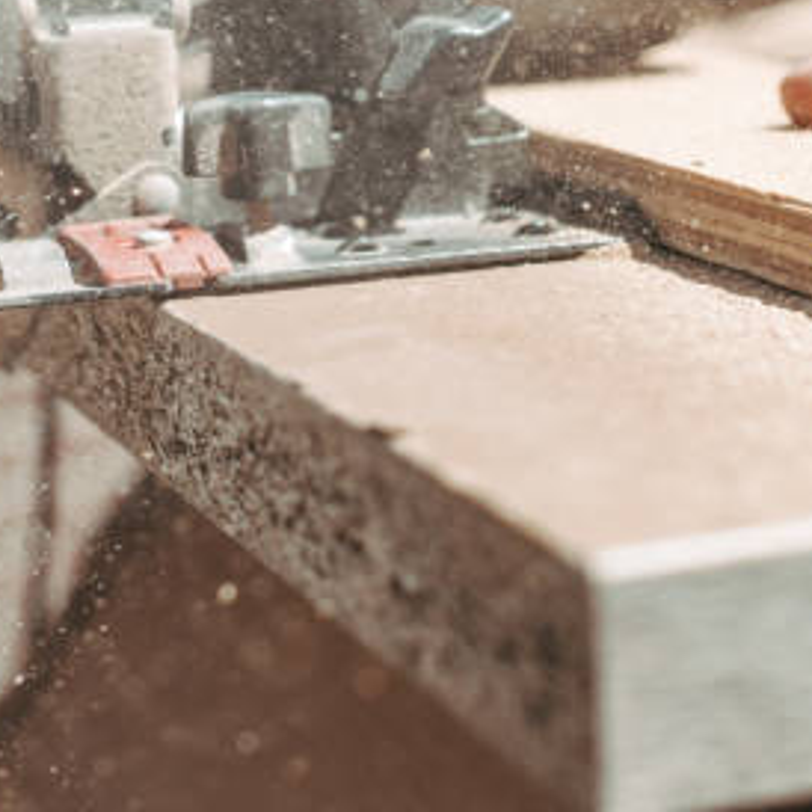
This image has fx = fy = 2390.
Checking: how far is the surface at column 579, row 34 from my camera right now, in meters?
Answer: Its depth is about 0.672 meters.
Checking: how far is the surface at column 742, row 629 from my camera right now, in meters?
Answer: Its depth is about 0.366 meters.
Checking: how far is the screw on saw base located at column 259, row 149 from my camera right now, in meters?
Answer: Its depth is about 0.519 meters.
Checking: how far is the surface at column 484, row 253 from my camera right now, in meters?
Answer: Its depth is about 0.512 meters.
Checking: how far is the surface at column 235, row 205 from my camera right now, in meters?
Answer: Its depth is about 0.532 meters.
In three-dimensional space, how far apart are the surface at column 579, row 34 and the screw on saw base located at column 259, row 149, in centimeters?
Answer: About 17.5 centimeters, straight-line.
